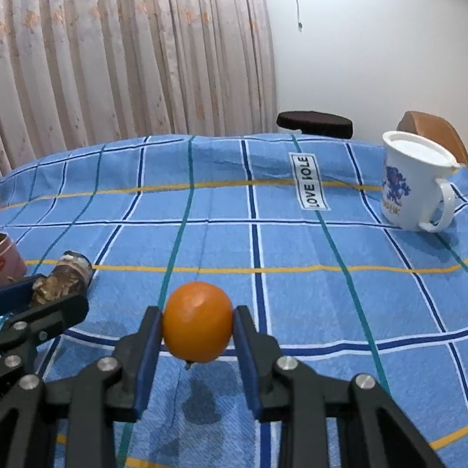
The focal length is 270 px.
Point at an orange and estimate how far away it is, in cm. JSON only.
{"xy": [197, 317], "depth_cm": 11.0}
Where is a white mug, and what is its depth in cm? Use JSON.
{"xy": [408, 171], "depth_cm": 20.1}
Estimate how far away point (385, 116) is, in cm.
165.3
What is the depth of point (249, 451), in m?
0.105
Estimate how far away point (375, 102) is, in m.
1.647
